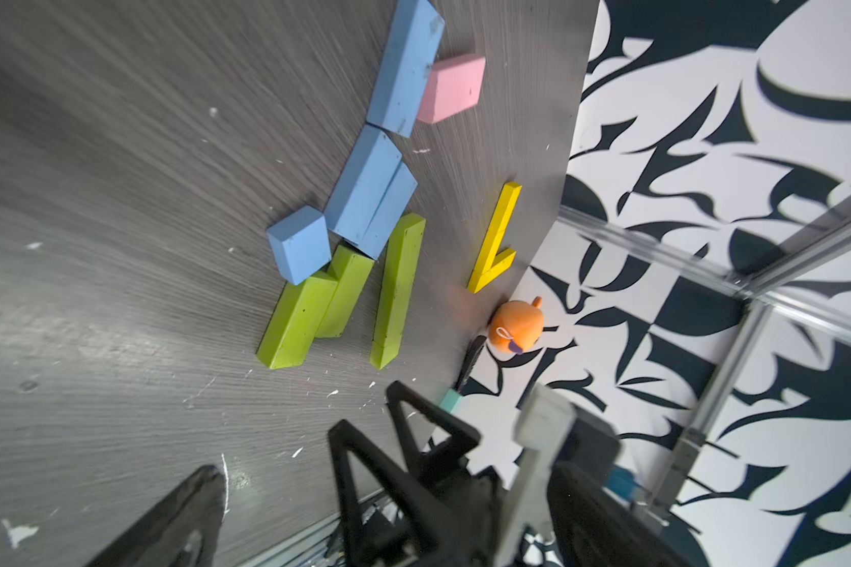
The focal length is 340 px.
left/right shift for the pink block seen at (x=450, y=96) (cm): right 5
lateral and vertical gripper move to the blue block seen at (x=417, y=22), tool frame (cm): right 2, up 13
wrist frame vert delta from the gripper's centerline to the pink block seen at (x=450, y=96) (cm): up 10
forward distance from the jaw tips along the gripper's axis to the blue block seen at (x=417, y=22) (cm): 15
